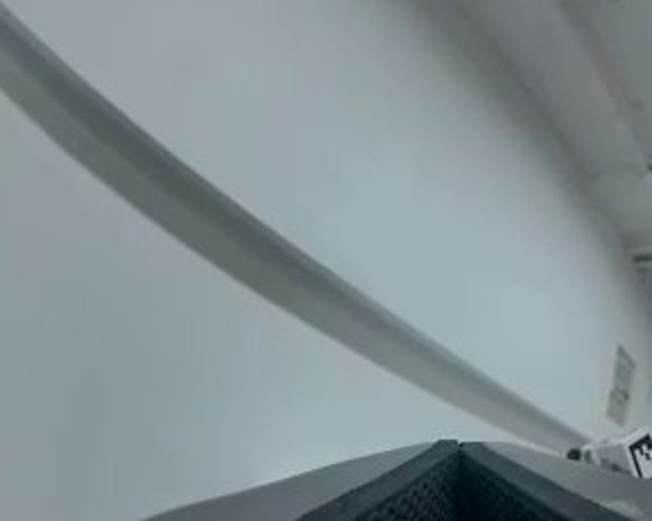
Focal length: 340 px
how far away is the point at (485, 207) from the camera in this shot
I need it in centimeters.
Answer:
153.9
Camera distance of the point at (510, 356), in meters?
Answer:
1.484
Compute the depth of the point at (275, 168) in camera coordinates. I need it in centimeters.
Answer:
117.6
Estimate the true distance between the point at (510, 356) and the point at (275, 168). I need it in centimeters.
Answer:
136.6
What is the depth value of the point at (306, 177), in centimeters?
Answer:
121.6
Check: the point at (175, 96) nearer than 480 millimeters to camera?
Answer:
no
